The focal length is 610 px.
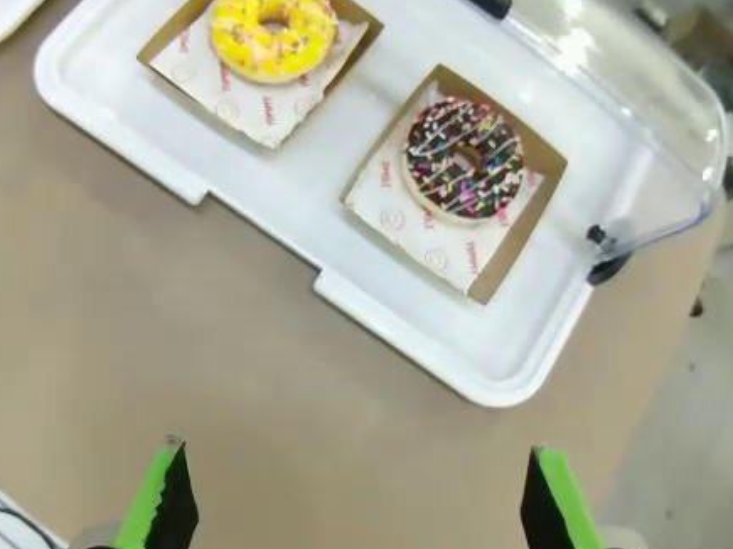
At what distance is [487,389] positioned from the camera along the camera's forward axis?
42.4cm

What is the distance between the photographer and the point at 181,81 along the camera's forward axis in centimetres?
42.7

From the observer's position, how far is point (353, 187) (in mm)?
426

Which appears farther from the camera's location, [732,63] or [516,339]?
[732,63]

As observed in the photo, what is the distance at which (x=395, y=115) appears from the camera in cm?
46.5

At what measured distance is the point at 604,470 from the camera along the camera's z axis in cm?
46.4

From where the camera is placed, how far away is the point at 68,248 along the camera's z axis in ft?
1.326

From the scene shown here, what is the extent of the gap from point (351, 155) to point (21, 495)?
1.150 feet

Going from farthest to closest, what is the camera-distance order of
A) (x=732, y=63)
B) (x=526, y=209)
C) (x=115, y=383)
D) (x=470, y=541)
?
(x=732, y=63) > (x=526, y=209) > (x=470, y=541) > (x=115, y=383)

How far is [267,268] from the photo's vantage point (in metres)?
0.432

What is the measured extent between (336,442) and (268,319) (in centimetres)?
10.0

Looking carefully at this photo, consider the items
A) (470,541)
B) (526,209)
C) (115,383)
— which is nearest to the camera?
(115,383)

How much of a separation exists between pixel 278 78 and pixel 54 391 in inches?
10.99

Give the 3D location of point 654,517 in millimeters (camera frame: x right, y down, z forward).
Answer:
(799, 652, 1457)

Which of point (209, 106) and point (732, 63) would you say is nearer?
point (209, 106)

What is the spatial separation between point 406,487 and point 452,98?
0.956ft

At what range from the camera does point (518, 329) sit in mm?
446

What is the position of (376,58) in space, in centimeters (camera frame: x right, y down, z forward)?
(1.0, -17.3, 47.0)

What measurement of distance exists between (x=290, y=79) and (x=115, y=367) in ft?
0.806

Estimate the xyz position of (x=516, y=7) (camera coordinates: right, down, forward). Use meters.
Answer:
(0.078, -0.137, 0.288)

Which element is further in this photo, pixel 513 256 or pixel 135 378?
pixel 513 256

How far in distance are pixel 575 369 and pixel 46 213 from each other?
42.6cm

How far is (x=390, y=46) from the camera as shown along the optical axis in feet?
1.557
